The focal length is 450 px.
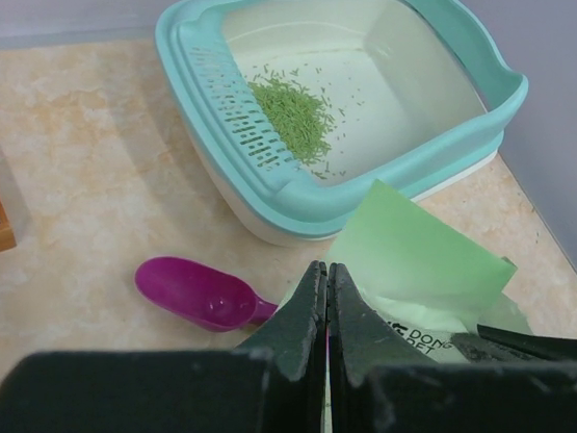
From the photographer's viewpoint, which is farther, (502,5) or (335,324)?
(502,5)

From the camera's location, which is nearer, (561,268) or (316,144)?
(316,144)

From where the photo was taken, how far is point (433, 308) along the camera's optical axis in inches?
9.50

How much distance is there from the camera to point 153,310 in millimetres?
471

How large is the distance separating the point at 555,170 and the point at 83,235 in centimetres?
79.5

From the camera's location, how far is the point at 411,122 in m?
0.748

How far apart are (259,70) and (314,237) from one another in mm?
312

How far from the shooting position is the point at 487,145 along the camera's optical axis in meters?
0.624

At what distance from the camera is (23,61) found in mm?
530

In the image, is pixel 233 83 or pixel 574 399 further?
pixel 233 83

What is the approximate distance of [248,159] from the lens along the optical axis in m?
0.450

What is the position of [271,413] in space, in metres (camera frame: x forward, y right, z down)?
(0.036, -0.001, 0.016)

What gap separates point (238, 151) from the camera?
45.3 cm

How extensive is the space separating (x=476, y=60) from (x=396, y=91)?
143 mm

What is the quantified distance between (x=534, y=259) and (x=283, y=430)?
2.676 feet

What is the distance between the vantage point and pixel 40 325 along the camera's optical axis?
1.407 feet

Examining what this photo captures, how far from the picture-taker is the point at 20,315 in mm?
426

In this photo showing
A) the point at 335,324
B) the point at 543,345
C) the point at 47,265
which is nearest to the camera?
the point at 335,324

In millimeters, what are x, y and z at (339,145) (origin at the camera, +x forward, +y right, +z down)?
(661, 77, -105)

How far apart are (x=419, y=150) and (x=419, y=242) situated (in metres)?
0.295

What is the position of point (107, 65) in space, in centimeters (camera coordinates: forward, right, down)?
(57.1, -22.1, -18.6)

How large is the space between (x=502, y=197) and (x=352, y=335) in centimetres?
77.7

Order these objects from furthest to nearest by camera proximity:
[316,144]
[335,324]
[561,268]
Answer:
[561,268], [316,144], [335,324]
